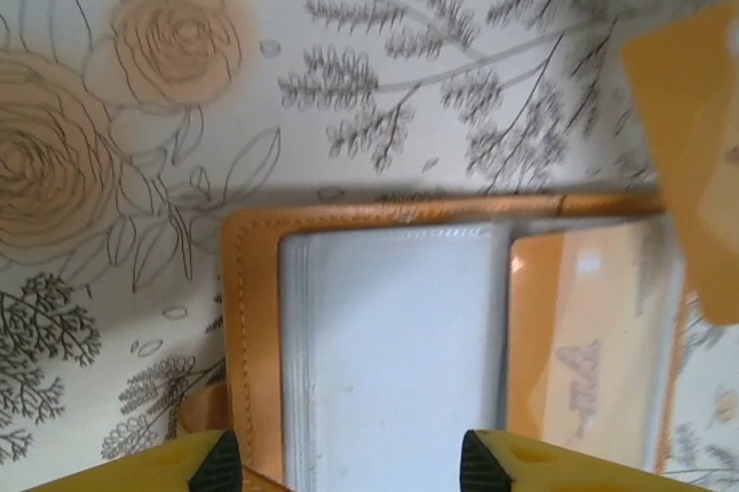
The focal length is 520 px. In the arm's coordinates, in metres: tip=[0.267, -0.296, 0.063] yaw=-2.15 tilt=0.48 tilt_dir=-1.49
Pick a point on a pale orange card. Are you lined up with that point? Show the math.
Pale orange card: pixel (695, 71)
Where the gripper would land: (294, 383)
Offset right in the picture: about 0.092 m
Offset up in the picture: about 0.073 m
Picture right, in the arm's axes = (cos(yaw), sin(yaw)) = (cos(-2.15), sin(-2.15)) = (-0.547, -0.837)
Picture up, in the arm's axes = (-sin(yaw), cos(yaw)) = (0.837, -0.547)
Move = offset right * picture right + offset up * picture up = 0.092 * (-0.547, -0.837) + 0.073 * (0.837, -0.547) = (0.011, -0.117) m
New position = tip + move = (0.267, -0.296) + (0.011, -0.117) = (0.278, -0.413) m
Length of the move = sqrt(0.011^2 + (-0.117)^2) = 0.118 m
Lined up (within 0.02 m)? 0.118 >= 0.02, so no
